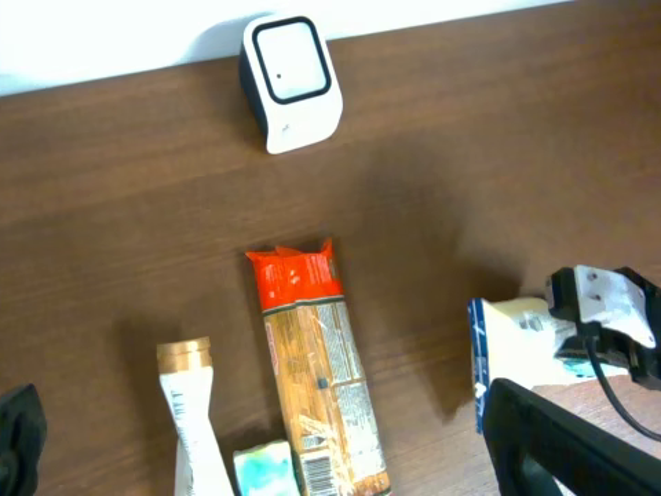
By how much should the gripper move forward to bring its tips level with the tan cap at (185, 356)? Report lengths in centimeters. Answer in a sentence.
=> The axial distance from the jaws to the tan cap at (185, 356) is 23.7 cm.
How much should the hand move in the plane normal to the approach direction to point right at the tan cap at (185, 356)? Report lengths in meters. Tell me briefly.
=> Go 0.072 m to the left and 0.182 m down.
